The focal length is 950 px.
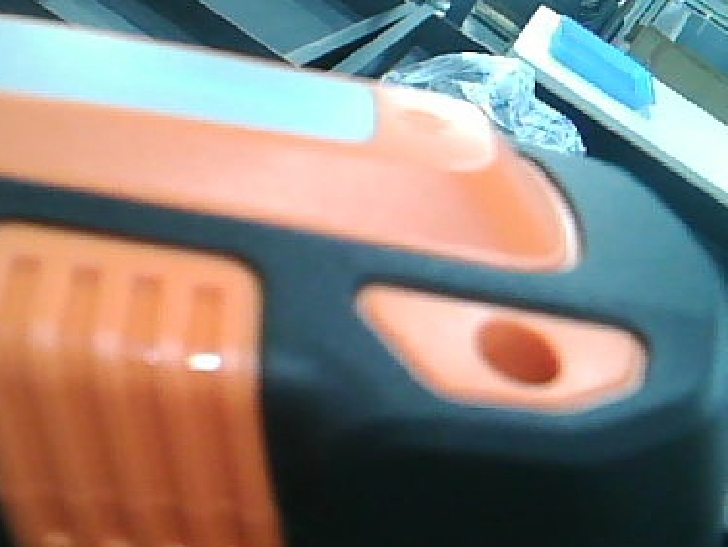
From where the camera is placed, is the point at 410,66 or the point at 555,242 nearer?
the point at 555,242

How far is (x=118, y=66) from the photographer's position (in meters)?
0.083

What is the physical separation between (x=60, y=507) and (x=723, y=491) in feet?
0.144

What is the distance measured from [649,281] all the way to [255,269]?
2.8cm

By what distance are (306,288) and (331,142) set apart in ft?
0.063

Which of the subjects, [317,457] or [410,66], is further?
[410,66]

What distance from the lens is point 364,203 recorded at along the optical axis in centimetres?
6.9

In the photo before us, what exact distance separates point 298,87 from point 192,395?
40mm

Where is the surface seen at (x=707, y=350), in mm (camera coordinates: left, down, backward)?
(-22, 5, -63)

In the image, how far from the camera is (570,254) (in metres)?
0.070

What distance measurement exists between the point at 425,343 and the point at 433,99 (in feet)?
0.122

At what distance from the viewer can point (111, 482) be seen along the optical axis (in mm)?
61

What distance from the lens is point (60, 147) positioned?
0.221 ft

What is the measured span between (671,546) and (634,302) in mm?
16

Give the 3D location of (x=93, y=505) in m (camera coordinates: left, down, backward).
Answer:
(0.017, 0.015, -0.062)

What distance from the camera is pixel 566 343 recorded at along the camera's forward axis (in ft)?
0.205

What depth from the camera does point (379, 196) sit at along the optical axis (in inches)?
2.77

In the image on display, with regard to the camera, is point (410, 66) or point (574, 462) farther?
point (410, 66)

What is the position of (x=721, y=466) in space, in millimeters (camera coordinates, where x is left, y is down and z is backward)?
(-23, 12, -64)

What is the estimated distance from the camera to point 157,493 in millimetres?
61

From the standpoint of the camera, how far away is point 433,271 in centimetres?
6.5
